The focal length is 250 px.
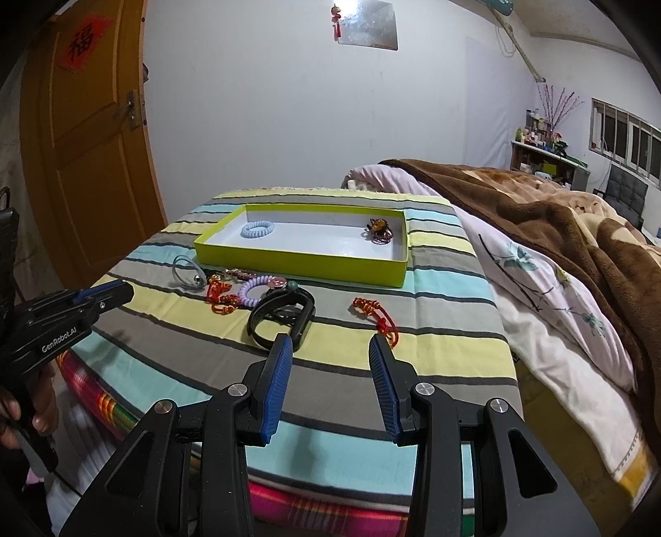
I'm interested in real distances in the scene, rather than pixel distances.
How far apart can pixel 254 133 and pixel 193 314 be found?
130.2 centimetres

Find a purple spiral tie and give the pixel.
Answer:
(254, 291)

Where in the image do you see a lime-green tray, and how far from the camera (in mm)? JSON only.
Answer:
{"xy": [302, 267], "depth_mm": 292}

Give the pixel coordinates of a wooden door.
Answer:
[95, 145]

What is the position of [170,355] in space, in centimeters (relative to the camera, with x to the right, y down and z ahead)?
(-15.0, 7.4, 20.0)

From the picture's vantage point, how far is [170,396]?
164 millimetres

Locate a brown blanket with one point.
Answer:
(558, 223)

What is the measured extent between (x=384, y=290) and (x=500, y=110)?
234.9 centimetres

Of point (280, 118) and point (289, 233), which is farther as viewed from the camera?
point (280, 118)

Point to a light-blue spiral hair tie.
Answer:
[258, 228]

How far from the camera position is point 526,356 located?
12.64 inches

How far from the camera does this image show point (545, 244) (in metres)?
0.415

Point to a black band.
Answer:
[281, 314]

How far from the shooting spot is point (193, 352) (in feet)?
0.673

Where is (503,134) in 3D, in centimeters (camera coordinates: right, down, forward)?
(155.6, -127.0, 159.7)

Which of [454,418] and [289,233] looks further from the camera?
[289,233]

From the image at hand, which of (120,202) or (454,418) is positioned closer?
(454,418)

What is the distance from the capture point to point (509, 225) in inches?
20.54

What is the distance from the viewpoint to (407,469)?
0.399 feet

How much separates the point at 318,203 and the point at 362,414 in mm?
429

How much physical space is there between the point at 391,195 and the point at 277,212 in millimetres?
263

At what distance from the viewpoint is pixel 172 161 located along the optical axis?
3.767ft

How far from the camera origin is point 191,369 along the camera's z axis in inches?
7.44
